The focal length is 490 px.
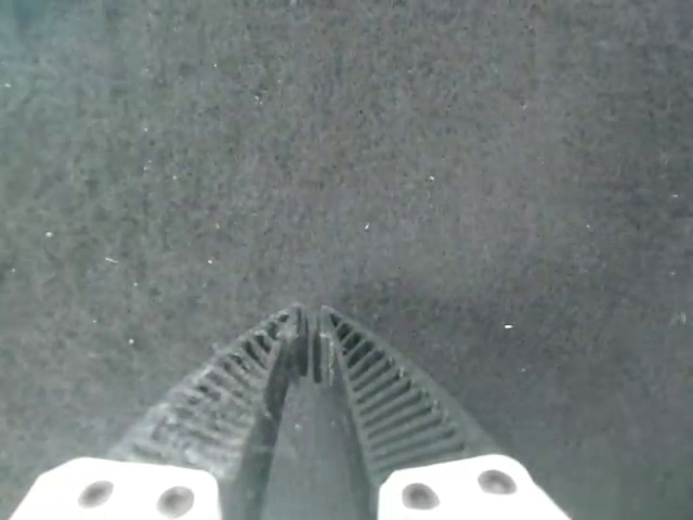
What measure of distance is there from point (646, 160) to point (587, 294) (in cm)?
4.4

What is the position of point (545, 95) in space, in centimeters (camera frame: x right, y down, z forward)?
(6.0, -4.7, 14.6)

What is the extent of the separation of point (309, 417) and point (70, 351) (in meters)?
0.069

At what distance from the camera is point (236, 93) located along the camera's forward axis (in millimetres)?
139

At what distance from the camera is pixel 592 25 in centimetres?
14.6

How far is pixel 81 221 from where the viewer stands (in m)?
0.138

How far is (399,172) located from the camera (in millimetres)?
138

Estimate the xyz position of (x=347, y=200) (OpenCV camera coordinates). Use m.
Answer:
(0.002, -0.015, 0.137)

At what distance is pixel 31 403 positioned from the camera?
5.37 inches

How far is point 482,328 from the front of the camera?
0.138 metres

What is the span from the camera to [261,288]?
0.137 meters

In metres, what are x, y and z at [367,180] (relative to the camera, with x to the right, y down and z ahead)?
(0.008, -0.021, 0.137)

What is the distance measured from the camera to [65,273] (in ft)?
0.453

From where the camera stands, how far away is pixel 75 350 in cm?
13.7

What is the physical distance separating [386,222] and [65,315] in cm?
9.3

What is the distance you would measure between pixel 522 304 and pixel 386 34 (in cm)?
8.7

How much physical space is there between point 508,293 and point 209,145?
0.308 ft

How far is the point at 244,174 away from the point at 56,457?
0.308 ft
